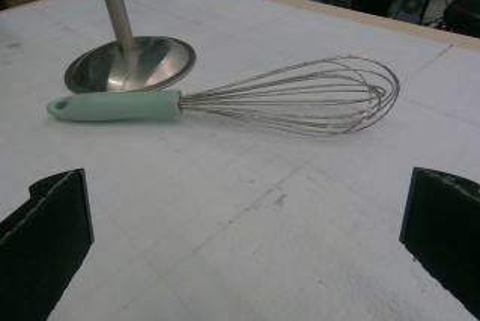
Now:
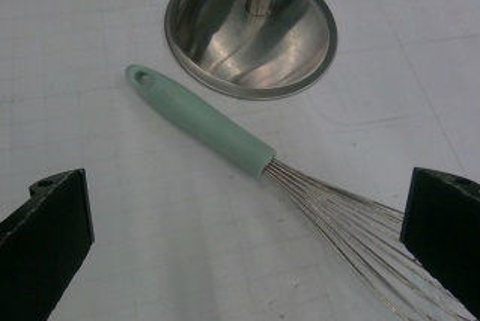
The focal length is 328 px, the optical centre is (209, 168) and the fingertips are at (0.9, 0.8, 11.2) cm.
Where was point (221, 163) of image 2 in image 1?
[149, 128]
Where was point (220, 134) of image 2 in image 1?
[136, 104]
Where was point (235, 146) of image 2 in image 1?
[151, 104]
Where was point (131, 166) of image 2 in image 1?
[78, 158]
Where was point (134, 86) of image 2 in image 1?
[58, 116]
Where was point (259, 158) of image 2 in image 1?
[170, 100]
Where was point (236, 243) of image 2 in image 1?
[189, 159]
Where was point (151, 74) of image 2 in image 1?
[67, 99]
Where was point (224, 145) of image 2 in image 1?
[143, 108]
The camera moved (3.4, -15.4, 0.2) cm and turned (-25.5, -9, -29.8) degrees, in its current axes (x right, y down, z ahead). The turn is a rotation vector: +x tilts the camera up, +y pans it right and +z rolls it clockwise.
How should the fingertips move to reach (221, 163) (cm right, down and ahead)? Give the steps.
In image 1: (149, 128)
Lens distortion: small
With the camera's turn undone = (149, 128) rotated by (25.5, 9, 29.8) degrees = (268, -49)
Disparity in y = -49 - 163 = -212 px
Pixels from centre = -49 - 168 = -217 px
Depth = (focal length × move down - pixels from centre × move ahead) / disparity = (328 × (-15.4) - (-217) × 0.2) / (-212) = (-5051.2 - (-43.4)) / (-212) = -5007.8 / (-212) = 23.6 cm
Right of the camera = (x - centre x) × depth / focal length = (221 - 209) × 23.6 / 328 = 0.9 cm
Down from the camera = (y - centre y) × depth / focal length = (163 - 168) × 23.6 / 328 = -0.4 cm
From the fingertips = (right, down, depth) - fingertips = (0.9, -0.4, 23.6) - (0.9, 0.8, 11.2) = (0.0, -1.2, 12.4) cm
Would the fingertips close on that exact spot? no
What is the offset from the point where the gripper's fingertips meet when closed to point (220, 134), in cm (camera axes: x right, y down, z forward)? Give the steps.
In image 1: (136, 104)
Lens distortion: small
With the camera's turn undone = (136, 104) rotated by (25.5, 9, 29.8) degrees = (270, -88)
Disparity in y = -88 - 134 = -222 px
Pixels from centre = -88 - 168 = -256 px
Depth = (focal length × move down - pixels from centre × move ahead) / disparity = (328 × (-15.4) - (-256) × 0.2) / (-222) = (-5051.2 - (-51.2)) / (-222) = -5000 / (-222) = 22.5 cm
Right of the camera = (x - centre x) × depth / focal length = (220 - 209) × 22.5 / 328 = 0.8 cm
Down from the camera = (y - centre y) × depth / focal length = (134 - 168) × 22.5 / 328 = -2.3 cm
From the fingertips = (right, down, depth) - fingertips = (0.8, -2.3, 22.5) - (0.9, 0.8, 11.2) = (-0.1, -3.1, 11.3) cm
Would the fingertips close on that exact spot? no
